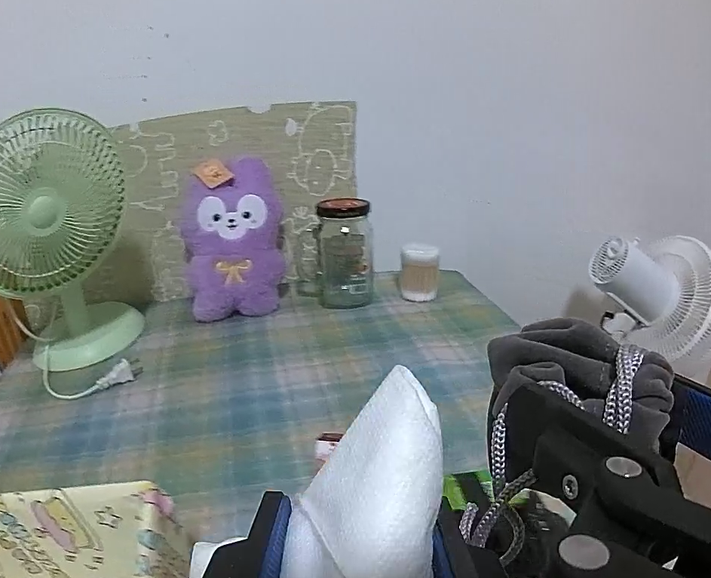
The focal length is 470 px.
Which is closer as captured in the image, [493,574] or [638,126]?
[493,574]

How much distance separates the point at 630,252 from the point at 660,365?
662mm

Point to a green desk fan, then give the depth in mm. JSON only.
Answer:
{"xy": [46, 221], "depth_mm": 409}

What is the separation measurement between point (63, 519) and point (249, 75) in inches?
23.41

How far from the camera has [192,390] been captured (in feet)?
1.51

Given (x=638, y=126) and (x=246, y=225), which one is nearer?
(x=246, y=225)

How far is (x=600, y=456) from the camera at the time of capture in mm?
80

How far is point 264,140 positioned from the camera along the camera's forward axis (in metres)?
0.65

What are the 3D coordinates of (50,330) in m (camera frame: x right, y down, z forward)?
(-0.437, 0.038, 0.565)

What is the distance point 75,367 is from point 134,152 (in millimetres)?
312

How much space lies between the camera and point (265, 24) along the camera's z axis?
0.58m

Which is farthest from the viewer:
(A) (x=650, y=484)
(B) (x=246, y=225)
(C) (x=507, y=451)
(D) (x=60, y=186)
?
(B) (x=246, y=225)

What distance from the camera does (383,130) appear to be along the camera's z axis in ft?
2.25

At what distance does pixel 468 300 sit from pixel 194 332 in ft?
1.27

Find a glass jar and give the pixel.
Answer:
(344,251)

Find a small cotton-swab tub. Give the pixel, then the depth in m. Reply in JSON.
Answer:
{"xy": [418, 271], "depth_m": 0.645}

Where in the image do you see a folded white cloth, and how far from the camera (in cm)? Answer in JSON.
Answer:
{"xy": [378, 509], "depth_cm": 8.7}

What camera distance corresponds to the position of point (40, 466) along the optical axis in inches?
13.50

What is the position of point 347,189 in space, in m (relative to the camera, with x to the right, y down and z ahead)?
(-0.012, -0.153, 0.704)

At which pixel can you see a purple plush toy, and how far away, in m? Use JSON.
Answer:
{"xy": [234, 244], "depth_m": 0.590}

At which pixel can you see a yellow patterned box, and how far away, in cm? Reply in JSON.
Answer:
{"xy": [16, 559], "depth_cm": 19.4}

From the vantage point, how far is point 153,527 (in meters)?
0.19

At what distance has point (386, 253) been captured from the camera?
0.76m
